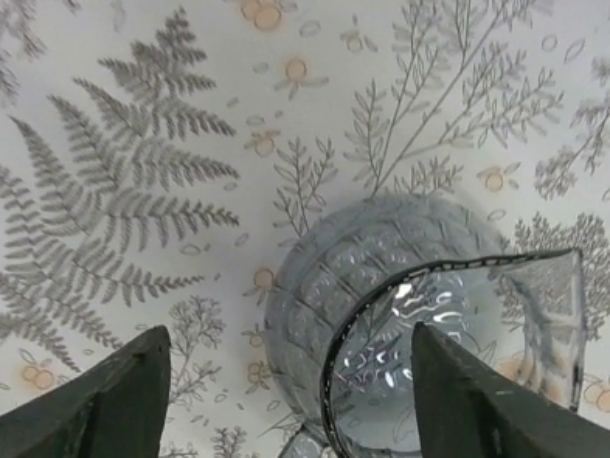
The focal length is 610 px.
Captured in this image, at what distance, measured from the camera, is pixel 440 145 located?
26.2cm

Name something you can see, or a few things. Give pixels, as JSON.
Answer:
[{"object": "glass jug", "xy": [390, 292]}]

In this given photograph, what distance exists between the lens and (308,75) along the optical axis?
0.842 feet

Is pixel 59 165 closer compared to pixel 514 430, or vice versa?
pixel 514 430

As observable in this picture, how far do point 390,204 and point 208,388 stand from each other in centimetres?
11.3

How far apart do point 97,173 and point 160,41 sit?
6.0 cm

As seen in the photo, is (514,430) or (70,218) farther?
(70,218)

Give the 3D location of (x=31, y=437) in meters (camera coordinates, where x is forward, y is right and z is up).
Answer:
(0.080, -0.037, -0.028)

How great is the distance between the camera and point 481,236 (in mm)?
263

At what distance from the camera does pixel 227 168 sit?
258 mm

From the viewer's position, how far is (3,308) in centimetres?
25.7

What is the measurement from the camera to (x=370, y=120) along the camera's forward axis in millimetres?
259

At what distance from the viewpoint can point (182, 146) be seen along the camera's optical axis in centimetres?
25.6

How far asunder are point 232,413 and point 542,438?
204mm

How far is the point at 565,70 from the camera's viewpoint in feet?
0.860

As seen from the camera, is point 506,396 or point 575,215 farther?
point 575,215

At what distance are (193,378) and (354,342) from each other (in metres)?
0.116

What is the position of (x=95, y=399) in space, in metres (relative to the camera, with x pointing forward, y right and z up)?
(0.095, -0.034, -0.027)
